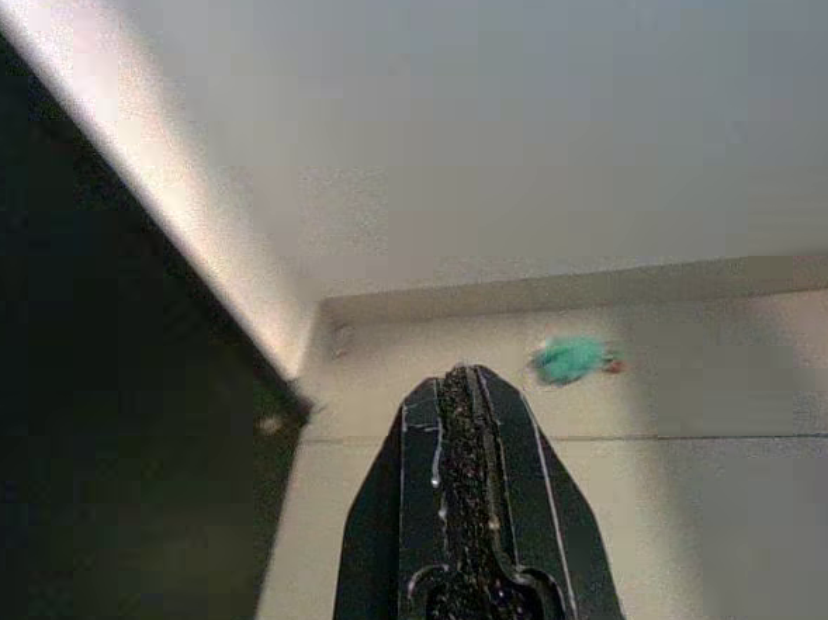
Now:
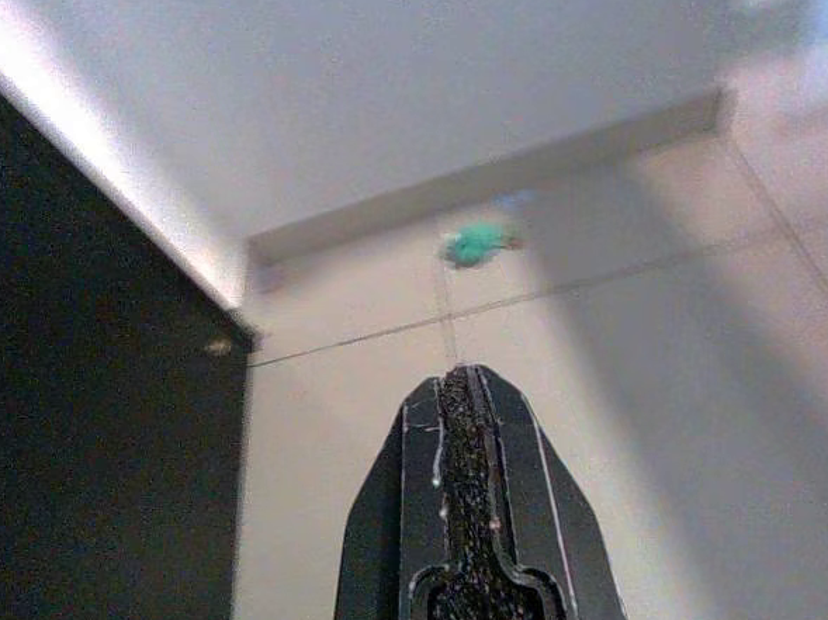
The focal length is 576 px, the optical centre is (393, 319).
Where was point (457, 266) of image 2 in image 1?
[545, 381]
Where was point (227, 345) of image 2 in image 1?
[281, 422]
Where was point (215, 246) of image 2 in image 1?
[287, 309]
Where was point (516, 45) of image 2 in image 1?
[665, 160]
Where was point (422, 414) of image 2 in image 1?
on the gripper
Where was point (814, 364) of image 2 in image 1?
out of view
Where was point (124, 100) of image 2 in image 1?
[221, 151]
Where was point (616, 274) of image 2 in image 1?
[733, 437]
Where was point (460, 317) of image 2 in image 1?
hidden
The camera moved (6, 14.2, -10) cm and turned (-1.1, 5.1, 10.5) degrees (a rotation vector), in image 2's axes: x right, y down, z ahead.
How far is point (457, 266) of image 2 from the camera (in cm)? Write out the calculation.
Same point in image 1: (545, 381)
Lens distortion: small
With the camera's turn undone = (545, 381) rotated by (1.1, -5.1, -10.5) degrees = (499, 345)
Shift in y = 345 - 266 = 79 px
Pixels from centre = 345 - 319 = 26 px
Depth = (focal length * move down - pixels from centre * move ahead) / shift = (576 * 14.2 - 26 * (-10)) / 79 = (8179.2 - (-260)) / 79 = 8439.2 / 79 = 106.8 cm
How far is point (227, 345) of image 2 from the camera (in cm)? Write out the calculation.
Same point in image 1: (281, 422)
Lens distortion: small
With the camera's turn undone = (281, 422) rotated by (1.1, -5.1, -10.5) degrees = (248, 436)
Shift in y = 436 - 345 = 91 px
Pixels from centre = 436 - 319 = 117 px
Depth = (focal length * move down - pixels from centre * move ahead) / shift = (576 * 14.2 - 117 * (-10)) / 91 = (8179.2 - (-1170)) / 91 = 9349.2 / 91 = 102.7 cm
